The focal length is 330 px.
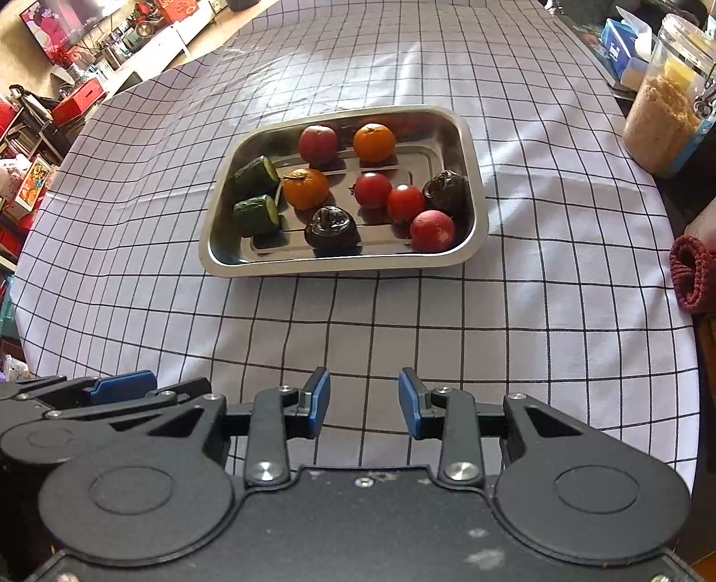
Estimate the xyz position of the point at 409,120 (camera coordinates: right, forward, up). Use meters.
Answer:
(0.046, 0.308, 0.183)

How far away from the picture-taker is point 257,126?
0.39 metres

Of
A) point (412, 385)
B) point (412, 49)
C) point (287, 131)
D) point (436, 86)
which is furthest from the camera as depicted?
point (412, 49)

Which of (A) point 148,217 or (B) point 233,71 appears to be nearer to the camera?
(A) point 148,217

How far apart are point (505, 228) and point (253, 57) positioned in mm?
552

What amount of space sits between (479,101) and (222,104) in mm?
385

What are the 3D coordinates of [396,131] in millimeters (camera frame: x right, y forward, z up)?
(33, 318, 174)

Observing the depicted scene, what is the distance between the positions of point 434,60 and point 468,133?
21.3cm

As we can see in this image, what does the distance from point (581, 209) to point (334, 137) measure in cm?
25.9

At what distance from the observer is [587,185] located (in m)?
0.27

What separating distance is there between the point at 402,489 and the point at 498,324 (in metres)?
0.22

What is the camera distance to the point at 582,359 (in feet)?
0.74

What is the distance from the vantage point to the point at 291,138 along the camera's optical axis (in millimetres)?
333

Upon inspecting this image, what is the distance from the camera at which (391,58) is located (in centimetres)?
40.0

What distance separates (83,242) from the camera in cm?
37.4

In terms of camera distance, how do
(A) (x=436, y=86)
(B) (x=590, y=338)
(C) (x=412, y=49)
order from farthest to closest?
(C) (x=412, y=49)
(A) (x=436, y=86)
(B) (x=590, y=338)

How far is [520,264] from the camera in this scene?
0.863 ft

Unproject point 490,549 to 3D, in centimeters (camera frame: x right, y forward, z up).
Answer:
(1.9, 3.7, -3.8)

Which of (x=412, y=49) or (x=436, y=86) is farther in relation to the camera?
(x=412, y=49)

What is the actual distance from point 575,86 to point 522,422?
0.49m

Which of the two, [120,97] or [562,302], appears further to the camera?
[120,97]

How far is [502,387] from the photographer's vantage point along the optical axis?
0.23m

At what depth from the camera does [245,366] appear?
10.70 inches
